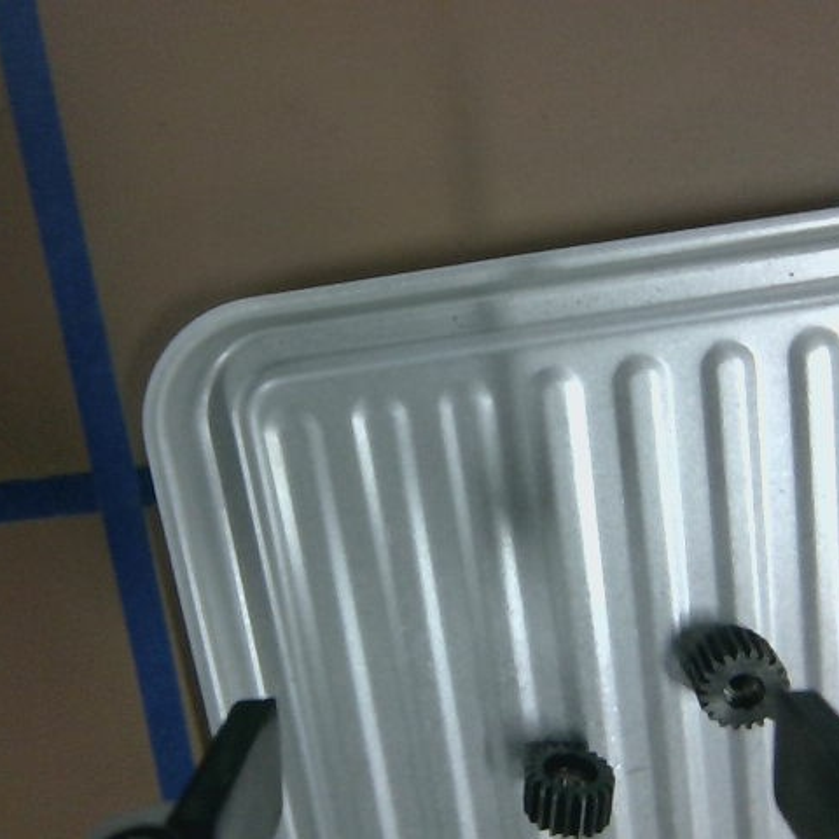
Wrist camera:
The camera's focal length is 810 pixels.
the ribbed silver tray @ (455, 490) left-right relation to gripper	Left.
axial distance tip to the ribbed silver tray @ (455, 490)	3 centimeters.
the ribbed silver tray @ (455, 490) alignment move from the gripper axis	Left: 1 centimeter, up: 4 centimeters.
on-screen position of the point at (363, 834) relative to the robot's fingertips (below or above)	Below.
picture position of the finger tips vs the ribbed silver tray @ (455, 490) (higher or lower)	Lower.
